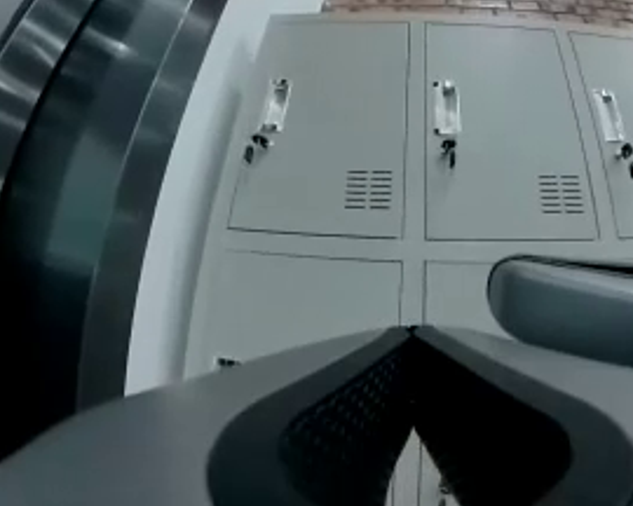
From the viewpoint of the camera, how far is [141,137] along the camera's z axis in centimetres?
40.8

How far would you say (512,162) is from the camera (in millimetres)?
462

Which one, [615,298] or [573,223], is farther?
[573,223]

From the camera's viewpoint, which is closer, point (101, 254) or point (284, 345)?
point (101, 254)

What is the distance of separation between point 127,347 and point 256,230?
229 mm

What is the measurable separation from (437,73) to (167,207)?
0.48 m

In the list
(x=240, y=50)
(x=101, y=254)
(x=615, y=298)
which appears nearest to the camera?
(x=615, y=298)

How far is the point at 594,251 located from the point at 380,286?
31.1 cm

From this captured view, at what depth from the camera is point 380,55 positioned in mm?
550

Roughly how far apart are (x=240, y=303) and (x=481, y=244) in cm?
34.5

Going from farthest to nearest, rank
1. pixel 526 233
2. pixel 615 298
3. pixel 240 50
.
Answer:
pixel 240 50, pixel 526 233, pixel 615 298

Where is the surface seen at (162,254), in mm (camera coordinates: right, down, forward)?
(-213, 7, 501)

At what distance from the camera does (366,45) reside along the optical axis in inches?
22.09

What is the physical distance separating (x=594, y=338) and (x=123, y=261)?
43.9 centimetres

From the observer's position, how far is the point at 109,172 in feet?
1.30

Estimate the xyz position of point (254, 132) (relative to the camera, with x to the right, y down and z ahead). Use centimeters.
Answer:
(-10.8, -19.4, 56.9)

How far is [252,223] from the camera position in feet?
1.76

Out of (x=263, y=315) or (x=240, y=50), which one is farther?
(x=240, y=50)

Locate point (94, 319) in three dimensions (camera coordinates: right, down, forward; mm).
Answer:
(-234, 77, 372)

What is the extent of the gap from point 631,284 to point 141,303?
0.50 metres

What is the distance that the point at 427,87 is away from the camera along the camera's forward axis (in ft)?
1.70

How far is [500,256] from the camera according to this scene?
444 millimetres

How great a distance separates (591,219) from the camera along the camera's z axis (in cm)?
41.8
